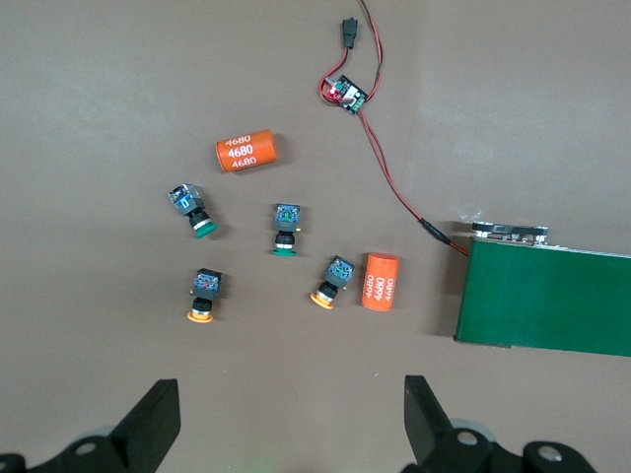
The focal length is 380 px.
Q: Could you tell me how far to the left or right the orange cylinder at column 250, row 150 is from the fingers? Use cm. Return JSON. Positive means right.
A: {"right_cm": -8.5}
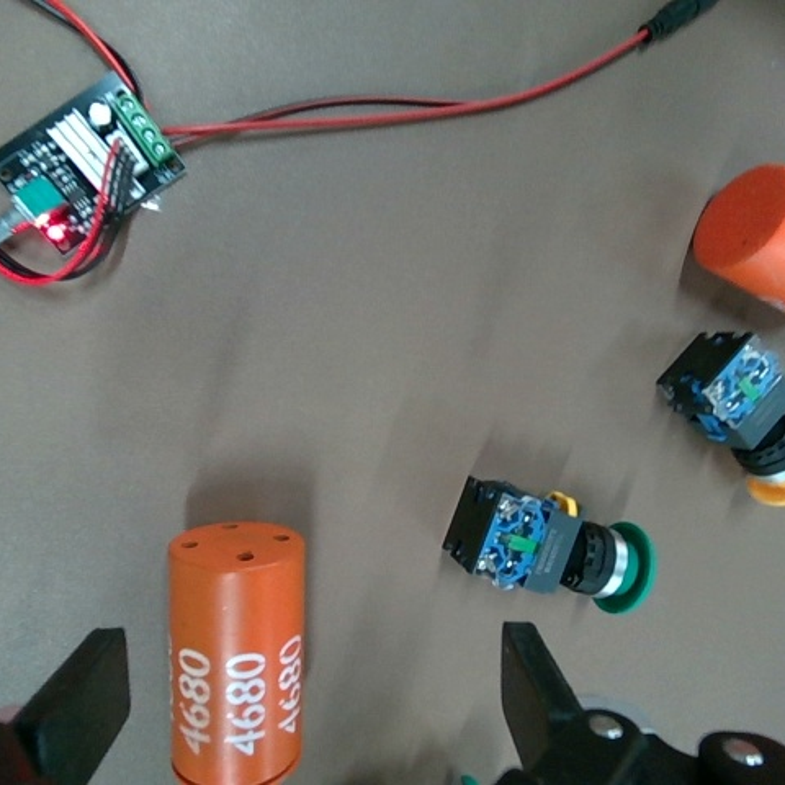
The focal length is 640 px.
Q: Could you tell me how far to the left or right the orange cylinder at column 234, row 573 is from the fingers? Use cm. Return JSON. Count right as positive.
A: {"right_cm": -2.8}
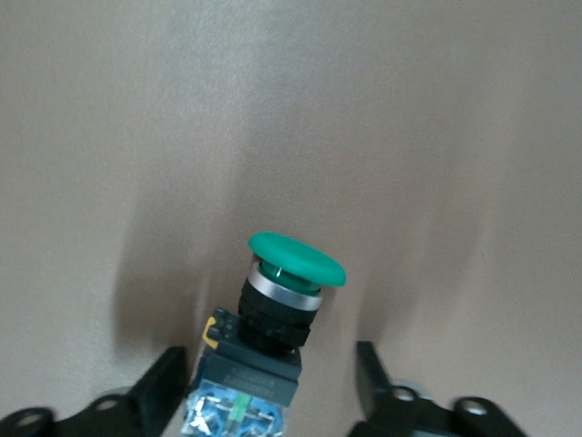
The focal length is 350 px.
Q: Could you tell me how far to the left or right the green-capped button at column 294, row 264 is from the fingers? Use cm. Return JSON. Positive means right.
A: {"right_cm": 1.0}
